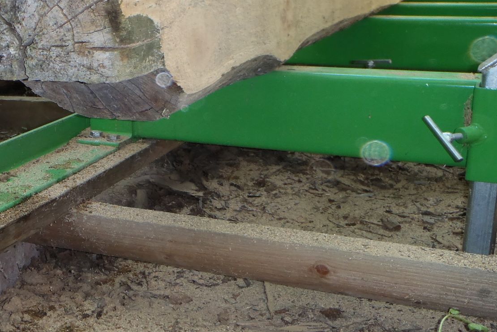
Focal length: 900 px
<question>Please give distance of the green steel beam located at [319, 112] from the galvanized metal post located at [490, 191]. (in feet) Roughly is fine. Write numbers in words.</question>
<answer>one foot</answer>
